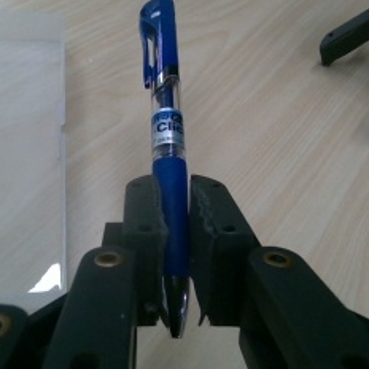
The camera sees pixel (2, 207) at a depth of 15.1 cm.
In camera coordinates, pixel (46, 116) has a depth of 18.4 cm.
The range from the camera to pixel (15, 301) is 13.3 cm.
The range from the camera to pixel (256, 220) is 18.6 cm.
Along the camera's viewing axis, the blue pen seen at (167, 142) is 11.1 cm out.
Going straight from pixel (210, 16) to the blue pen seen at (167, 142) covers 20.6 cm.
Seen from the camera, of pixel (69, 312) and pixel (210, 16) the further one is pixel (210, 16).
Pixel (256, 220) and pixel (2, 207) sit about 12.7 cm from each other.
